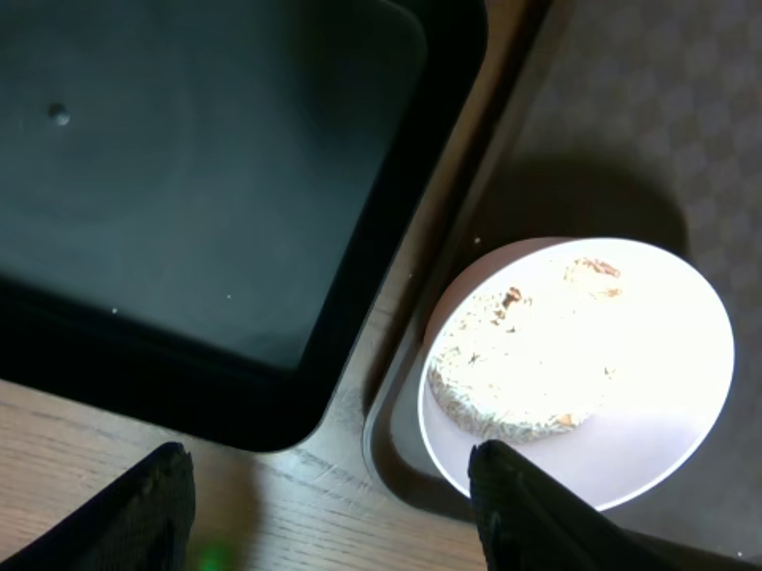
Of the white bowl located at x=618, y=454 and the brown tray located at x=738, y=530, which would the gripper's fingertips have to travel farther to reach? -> The brown tray.
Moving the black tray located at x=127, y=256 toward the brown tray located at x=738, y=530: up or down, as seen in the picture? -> Down.
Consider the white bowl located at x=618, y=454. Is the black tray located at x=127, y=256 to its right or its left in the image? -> Left.
